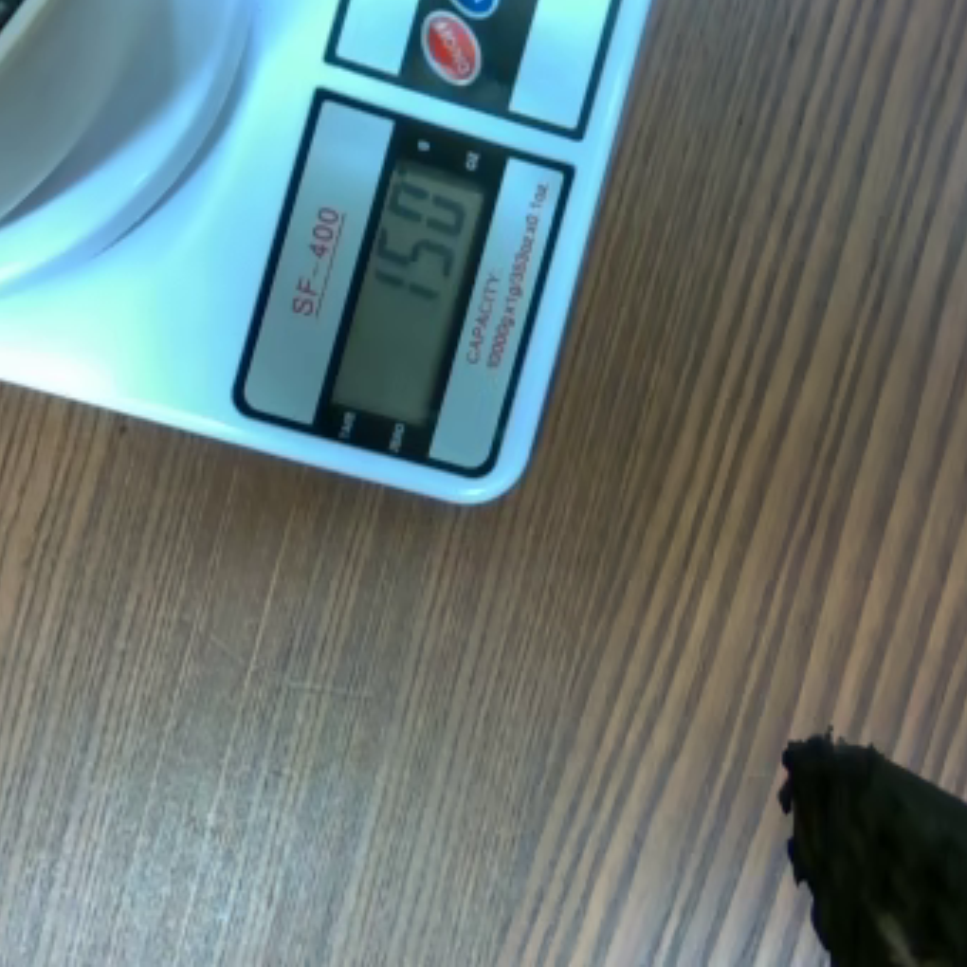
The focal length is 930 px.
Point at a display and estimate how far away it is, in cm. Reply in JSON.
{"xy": [413, 288], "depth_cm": 18.8}
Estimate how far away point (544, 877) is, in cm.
20.6
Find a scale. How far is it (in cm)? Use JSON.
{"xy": [280, 274], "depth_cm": 18.6}
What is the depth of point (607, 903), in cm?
20.6
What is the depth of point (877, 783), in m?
0.086
